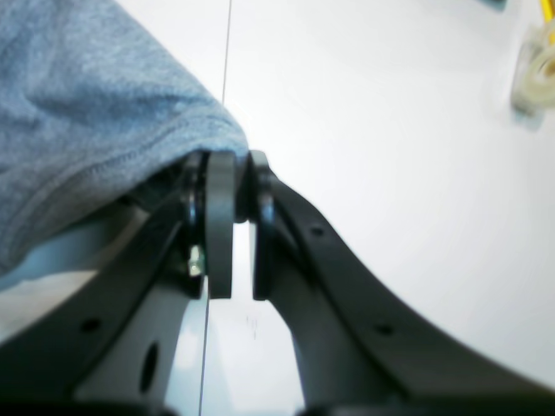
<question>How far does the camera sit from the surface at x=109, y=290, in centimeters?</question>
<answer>6.2 centimeters</answer>
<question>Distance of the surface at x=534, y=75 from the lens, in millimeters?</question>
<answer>356 millimeters</answer>
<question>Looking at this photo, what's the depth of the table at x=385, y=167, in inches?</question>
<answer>12.1 inches</answer>
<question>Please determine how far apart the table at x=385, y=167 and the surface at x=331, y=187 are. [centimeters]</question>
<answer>5.5 centimeters</answer>
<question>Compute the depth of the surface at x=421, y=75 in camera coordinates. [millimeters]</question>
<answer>336 millimeters</answer>
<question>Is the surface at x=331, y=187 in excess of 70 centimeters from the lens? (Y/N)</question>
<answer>N</answer>
